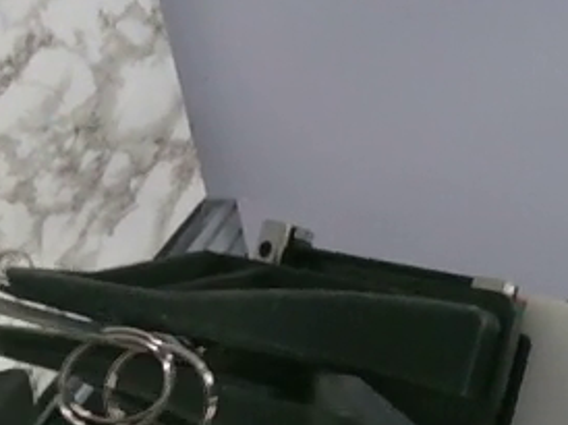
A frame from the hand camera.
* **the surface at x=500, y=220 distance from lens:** 72.5 cm.
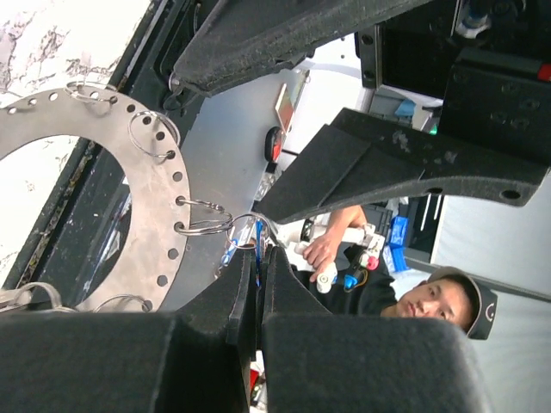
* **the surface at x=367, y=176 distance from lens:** 15.6 cm.
